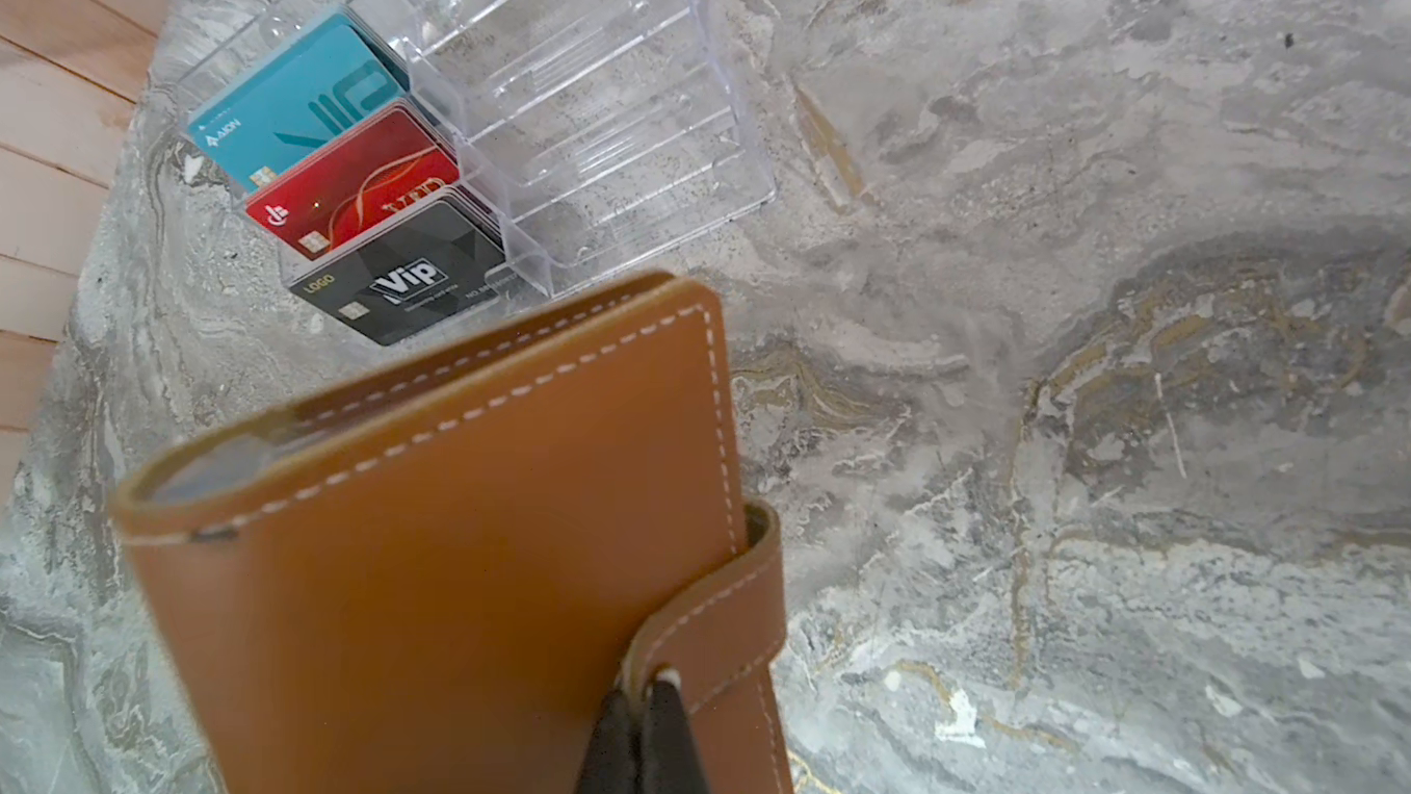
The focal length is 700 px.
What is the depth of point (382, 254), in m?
0.276
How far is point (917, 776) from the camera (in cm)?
19.5
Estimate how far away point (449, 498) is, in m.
0.081
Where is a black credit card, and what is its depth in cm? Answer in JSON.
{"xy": [408, 278], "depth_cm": 28.7}
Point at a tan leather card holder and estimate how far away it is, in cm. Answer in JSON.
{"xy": [470, 538], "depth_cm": 8.3}
